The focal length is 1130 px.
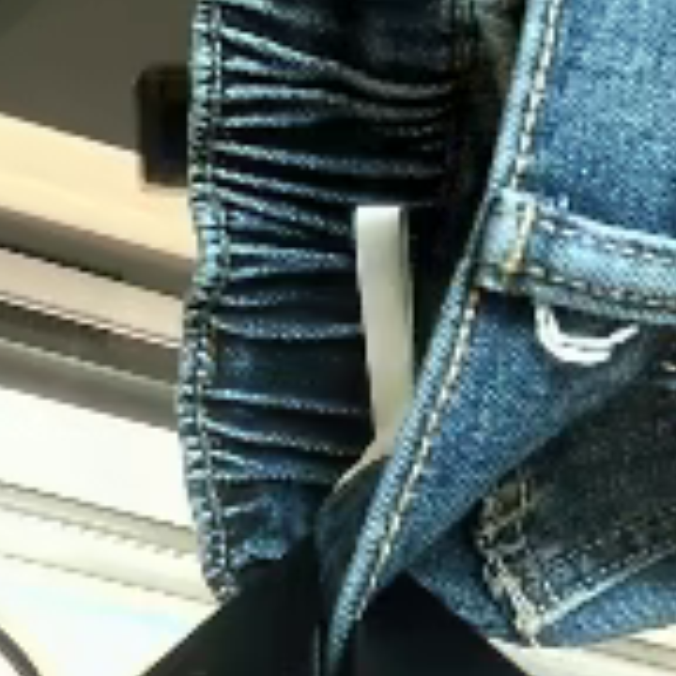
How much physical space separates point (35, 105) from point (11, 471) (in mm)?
90

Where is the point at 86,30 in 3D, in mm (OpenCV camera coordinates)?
(-50, -61, 225)

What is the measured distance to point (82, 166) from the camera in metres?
0.238

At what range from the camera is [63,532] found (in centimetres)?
27.6

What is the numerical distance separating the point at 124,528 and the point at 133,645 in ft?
0.117

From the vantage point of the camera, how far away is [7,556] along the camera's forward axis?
0.279m

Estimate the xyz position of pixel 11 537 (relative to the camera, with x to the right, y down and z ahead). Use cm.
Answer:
(-8.1, 4.9, 27.7)

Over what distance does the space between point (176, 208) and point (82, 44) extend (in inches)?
1.50

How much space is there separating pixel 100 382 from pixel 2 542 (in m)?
0.053

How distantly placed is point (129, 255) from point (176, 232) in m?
0.012

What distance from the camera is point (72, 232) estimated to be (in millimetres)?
244

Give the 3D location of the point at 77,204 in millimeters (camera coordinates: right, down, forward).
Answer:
(-56, -29, 242)

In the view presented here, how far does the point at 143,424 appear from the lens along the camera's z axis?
0.864 feet

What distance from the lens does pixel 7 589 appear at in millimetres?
283

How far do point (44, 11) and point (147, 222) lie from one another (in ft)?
0.154

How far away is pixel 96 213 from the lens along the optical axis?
242 millimetres

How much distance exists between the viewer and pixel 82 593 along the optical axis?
28.3cm

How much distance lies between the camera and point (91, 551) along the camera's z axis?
0.278 metres
